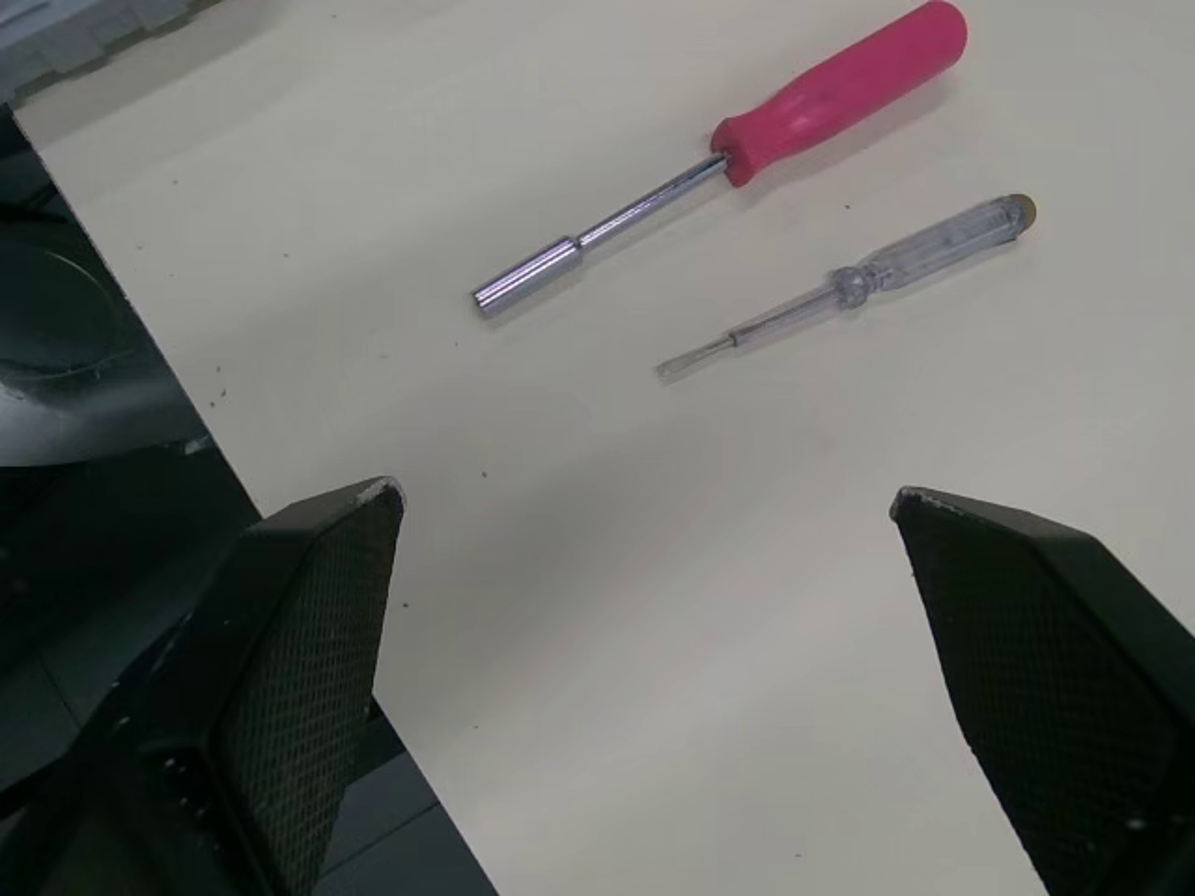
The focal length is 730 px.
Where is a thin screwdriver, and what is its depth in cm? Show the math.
Pixel: (1001, 219)
Edges: (656, 370), (1034, 206)
Apparent span = sqrt((1034 - 656)**2 + (370 - 206)**2) = 412 px
Physical span ~ 13.3 cm
Depth = focal length * physical span / apparent span = 730 * 13.3 / 412 = 23.6 cm
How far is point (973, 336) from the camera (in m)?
0.234
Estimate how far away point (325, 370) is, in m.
0.207
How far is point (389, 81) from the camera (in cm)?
21.2
